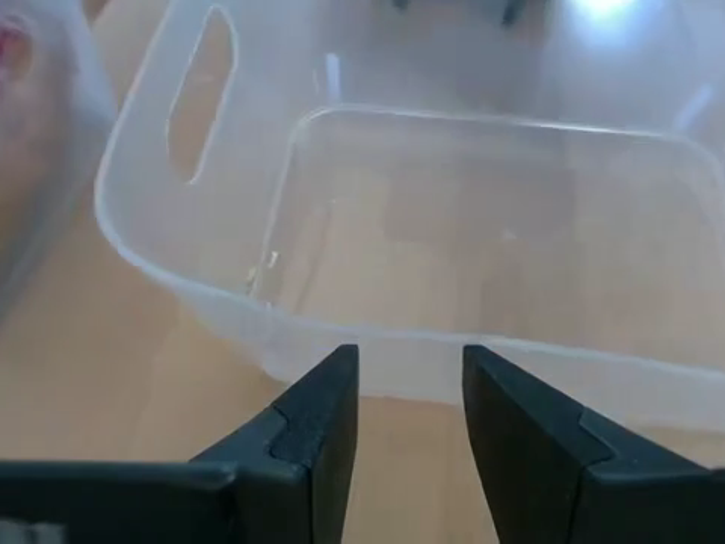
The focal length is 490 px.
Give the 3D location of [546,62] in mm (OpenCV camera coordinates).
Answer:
(93, -106, 246)

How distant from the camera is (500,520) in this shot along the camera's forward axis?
83 mm

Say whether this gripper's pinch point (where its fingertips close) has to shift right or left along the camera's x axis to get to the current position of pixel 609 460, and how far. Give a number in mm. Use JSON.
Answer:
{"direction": "right", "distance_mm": 19}

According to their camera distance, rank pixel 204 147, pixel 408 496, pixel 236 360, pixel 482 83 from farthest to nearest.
pixel 482 83 > pixel 204 147 > pixel 236 360 > pixel 408 496

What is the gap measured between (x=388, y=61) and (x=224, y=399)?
0.18m

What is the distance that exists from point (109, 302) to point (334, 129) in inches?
4.59

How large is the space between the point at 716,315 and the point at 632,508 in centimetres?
16.2

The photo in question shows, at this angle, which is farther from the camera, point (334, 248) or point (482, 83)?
point (482, 83)

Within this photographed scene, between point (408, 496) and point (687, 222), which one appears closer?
point (408, 496)

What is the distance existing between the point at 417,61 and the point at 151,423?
0.20 meters

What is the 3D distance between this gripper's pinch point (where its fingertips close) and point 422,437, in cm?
5.2

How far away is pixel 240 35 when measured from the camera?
0.25 metres

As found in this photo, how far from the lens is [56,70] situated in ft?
0.57

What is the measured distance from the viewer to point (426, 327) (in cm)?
16.9

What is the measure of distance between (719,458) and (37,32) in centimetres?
25.8

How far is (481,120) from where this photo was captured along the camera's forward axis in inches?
8.81

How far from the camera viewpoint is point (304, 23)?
258 mm

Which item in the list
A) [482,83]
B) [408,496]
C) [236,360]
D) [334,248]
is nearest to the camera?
[408,496]

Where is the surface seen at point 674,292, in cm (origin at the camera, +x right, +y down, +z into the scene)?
(11.5, 0.8, 17.9)

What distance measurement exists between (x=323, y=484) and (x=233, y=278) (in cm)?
12.3

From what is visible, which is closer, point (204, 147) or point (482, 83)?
point (204, 147)

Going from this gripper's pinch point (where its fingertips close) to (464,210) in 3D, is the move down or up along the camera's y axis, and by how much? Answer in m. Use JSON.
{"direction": "up", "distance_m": 0.045}

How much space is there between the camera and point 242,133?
215mm

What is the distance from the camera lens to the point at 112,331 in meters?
0.17

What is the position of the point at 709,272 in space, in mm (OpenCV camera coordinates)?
(131, 0, 183)

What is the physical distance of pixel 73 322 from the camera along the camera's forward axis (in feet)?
0.55

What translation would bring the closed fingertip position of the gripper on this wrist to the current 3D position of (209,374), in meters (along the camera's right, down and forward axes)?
(-0.061, 0.013, 0.050)
